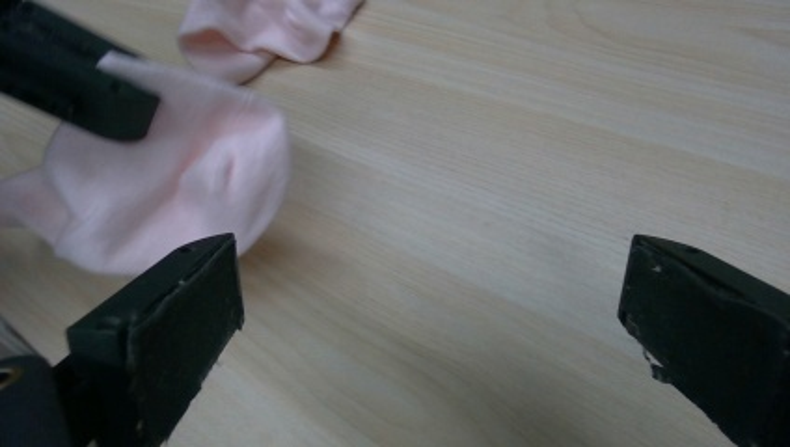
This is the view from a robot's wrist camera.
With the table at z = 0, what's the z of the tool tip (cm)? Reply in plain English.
The tips are 4 cm up.

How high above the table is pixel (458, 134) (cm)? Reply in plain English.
It's 0 cm up.

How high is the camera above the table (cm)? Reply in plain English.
It's 14 cm up.

